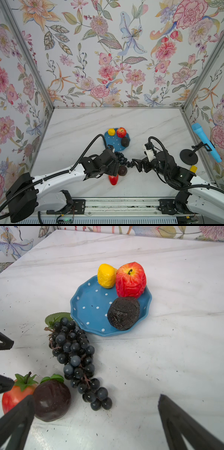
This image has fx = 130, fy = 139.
the blue polka-dot fruit bowl located at x=91, y=307 forward separation from the jaw tips along the approach axis:
10 inches.
lateral correction for the blue polka-dot fruit bowl located at x=91, y=307:
Left.
